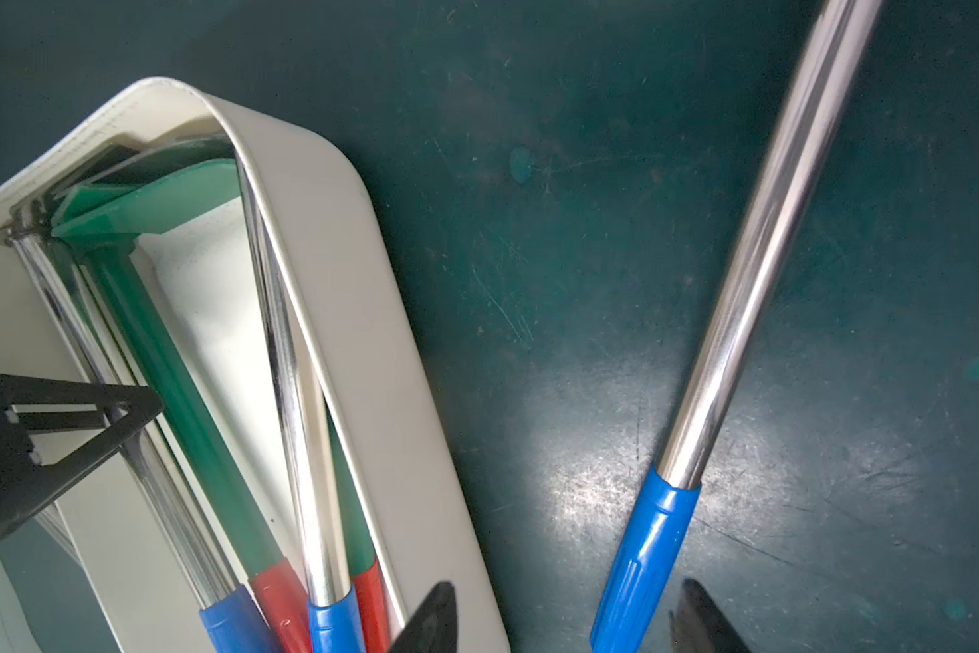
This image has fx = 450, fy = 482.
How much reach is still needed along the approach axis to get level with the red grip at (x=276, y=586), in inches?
5.7 in
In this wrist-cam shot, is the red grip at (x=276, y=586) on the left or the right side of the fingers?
left
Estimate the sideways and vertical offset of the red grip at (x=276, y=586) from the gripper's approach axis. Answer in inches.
7.5 in left and 7.1 in down
